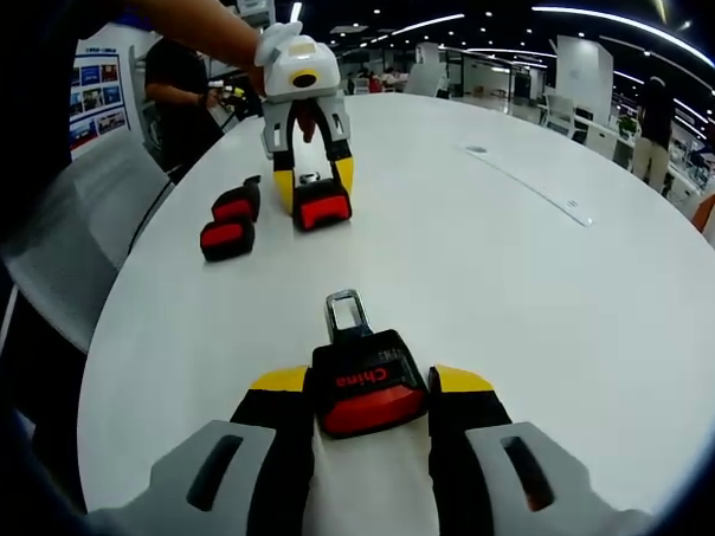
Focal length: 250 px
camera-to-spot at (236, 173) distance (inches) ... 16.5
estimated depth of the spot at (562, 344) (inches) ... 4.7
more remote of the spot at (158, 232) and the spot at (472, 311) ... spot at (158, 232)
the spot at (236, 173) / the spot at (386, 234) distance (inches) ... 14.2
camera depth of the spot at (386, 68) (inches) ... 179.6
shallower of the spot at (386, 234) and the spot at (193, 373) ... spot at (193, 373)
